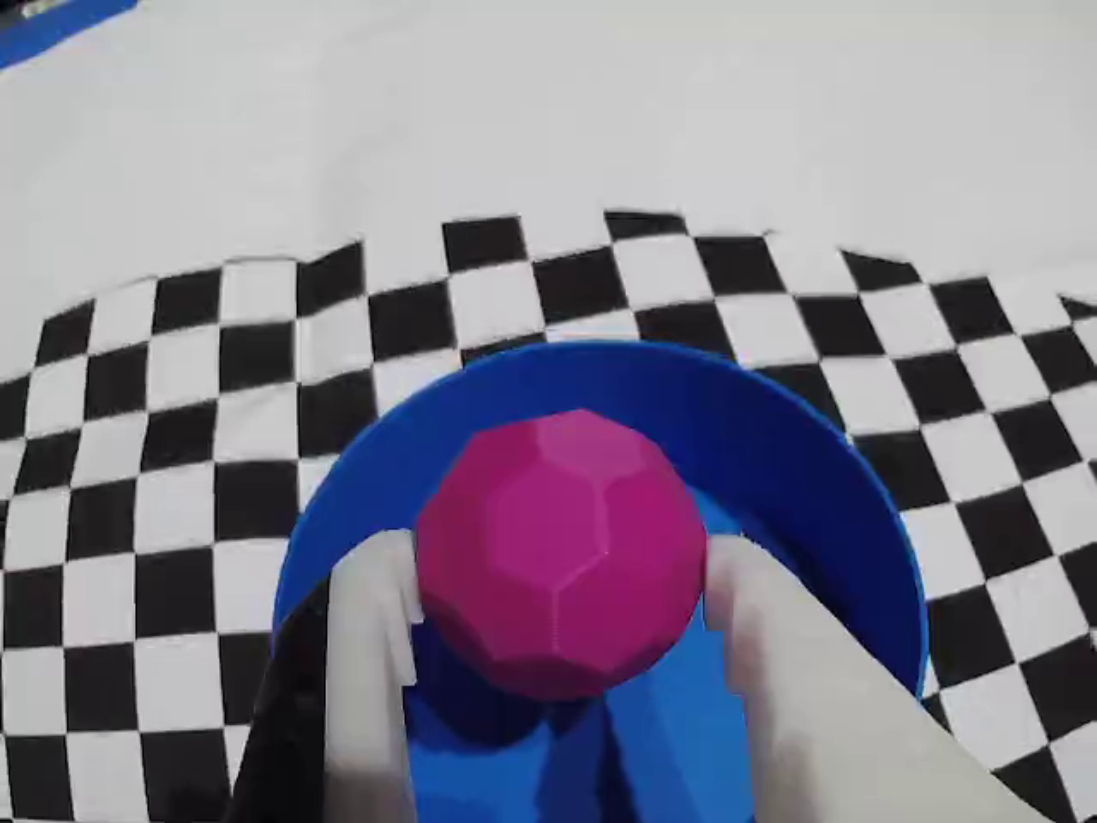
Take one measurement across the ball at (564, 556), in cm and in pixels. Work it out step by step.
Physical span ≈ 3.6 cm
Opposite edges: (462, 454), (662, 654)
Span in pixels = √((662 - 462)² + (654 - 454)²) = 283 px
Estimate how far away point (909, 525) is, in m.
0.191
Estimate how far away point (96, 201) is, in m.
0.247
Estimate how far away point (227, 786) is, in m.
0.151
